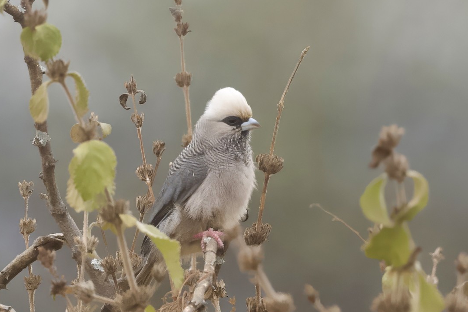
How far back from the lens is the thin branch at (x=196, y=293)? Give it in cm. 43.3cm
